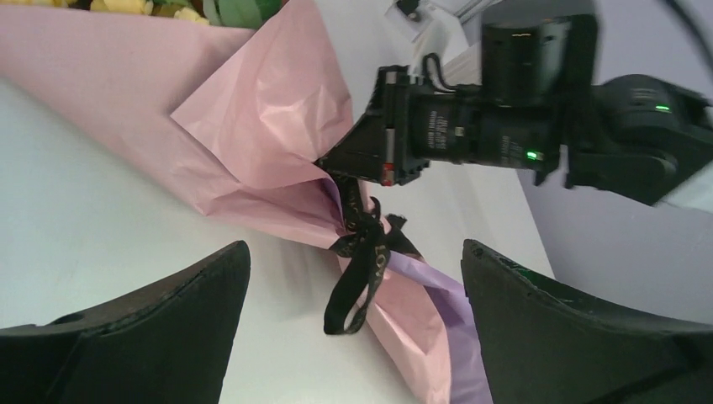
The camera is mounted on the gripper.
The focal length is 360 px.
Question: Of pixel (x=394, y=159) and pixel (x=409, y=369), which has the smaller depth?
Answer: pixel (x=394, y=159)

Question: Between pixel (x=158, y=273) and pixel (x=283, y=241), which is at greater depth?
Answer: pixel (x=283, y=241)

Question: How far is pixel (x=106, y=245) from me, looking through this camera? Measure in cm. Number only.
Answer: 26.0

